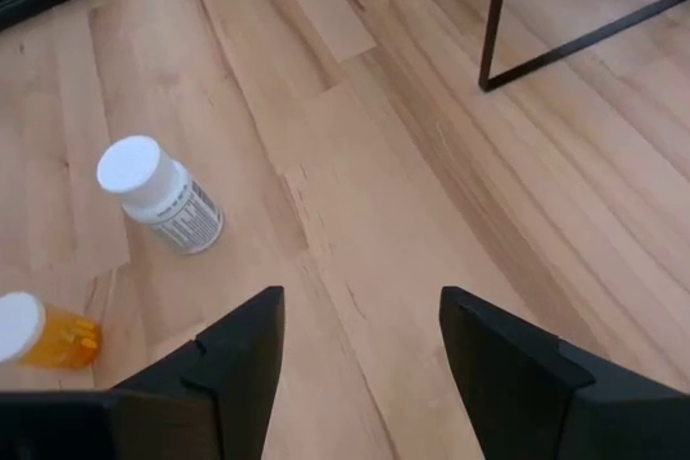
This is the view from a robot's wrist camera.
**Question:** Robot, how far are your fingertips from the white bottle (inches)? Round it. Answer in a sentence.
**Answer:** From the fingertips, the distance to the white bottle comes to 8 inches.

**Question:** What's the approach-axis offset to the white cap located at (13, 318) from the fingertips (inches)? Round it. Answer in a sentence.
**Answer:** Only counting the approach direction, the white cap located at (13, 318) is forward of the fingertip plane by 5 inches.

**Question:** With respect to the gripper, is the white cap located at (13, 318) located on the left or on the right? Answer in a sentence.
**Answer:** The lateral correction needed for the white cap located at (13, 318) is to the left.

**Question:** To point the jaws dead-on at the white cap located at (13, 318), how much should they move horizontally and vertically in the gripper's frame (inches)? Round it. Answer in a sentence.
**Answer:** To center the white cap located at (13, 318) on the tool axis, the gripper moves 8 inches left and 4 inches down.

